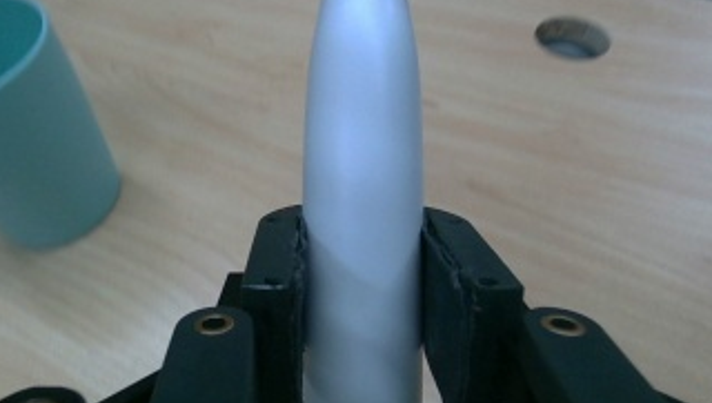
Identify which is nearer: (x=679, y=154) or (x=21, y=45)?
(x=21, y=45)

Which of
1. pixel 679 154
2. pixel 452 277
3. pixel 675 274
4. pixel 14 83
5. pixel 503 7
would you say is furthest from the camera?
pixel 503 7

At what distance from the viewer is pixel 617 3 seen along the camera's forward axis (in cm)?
38.1

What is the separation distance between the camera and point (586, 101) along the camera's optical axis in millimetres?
314

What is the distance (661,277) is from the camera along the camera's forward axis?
240mm

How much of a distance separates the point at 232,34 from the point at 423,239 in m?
0.312

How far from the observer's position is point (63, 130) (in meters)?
0.208

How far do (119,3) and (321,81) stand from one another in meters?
0.370

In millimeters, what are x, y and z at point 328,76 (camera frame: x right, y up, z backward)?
(-6, 24, -95)

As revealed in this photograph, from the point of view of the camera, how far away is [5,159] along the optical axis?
0.631 ft

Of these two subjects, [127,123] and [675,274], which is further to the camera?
[127,123]

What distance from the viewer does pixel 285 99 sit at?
0.315 metres

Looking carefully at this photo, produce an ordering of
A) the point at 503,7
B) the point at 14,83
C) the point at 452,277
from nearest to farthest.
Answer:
the point at 452,277 → the point at 14,83 → the point at 503,7

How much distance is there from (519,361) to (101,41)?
383 mm

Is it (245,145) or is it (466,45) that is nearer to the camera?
(245,145)

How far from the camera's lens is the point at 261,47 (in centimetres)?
34.8

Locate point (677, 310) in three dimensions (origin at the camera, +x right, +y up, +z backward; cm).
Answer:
(14.6, -5.0, -22.9)

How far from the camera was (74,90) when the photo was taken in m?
0.213

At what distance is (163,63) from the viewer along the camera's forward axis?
1.104 ft

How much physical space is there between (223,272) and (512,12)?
289 millimetres

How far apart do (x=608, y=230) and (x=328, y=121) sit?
0.212 meters

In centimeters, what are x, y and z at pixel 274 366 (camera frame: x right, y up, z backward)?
(-1.3, -2.6, -7.5)

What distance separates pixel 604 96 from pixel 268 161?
8.42 inches
